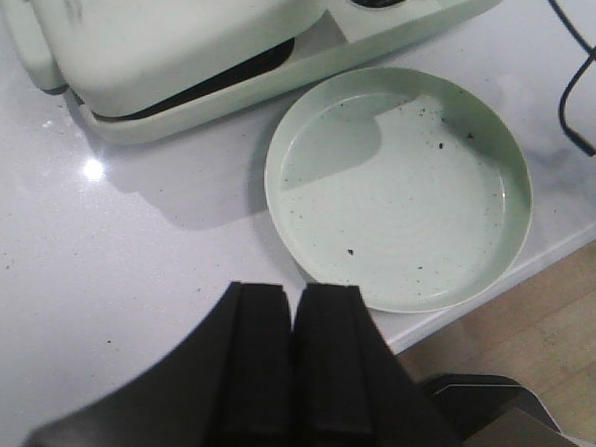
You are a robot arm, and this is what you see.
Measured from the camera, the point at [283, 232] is 342 mm away.
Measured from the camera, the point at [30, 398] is 309 mm away.
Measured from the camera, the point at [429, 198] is 366 mm away.
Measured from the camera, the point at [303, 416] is 76 mm away.
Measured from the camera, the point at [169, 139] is 373 mm away.
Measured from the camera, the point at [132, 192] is 357 mm away.
